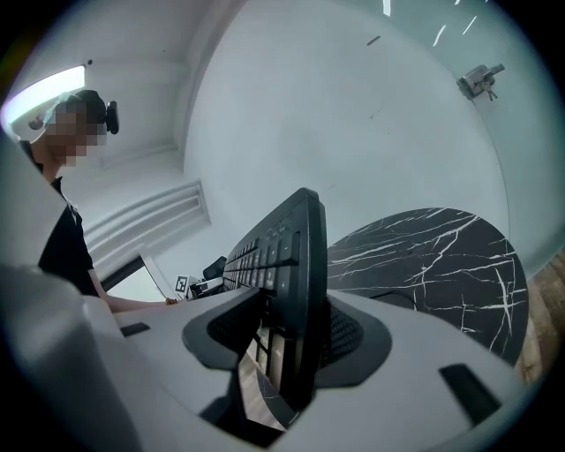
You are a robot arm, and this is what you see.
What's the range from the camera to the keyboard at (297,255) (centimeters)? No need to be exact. 9cm, roughly.
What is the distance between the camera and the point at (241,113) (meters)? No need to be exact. Around 0.76m.
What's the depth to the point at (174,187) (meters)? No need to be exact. I'd say 1.26m.
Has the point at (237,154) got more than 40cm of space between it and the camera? Yes.
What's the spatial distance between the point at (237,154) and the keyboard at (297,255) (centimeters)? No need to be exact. The distance is about 111cm.
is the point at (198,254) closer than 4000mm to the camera Yes.
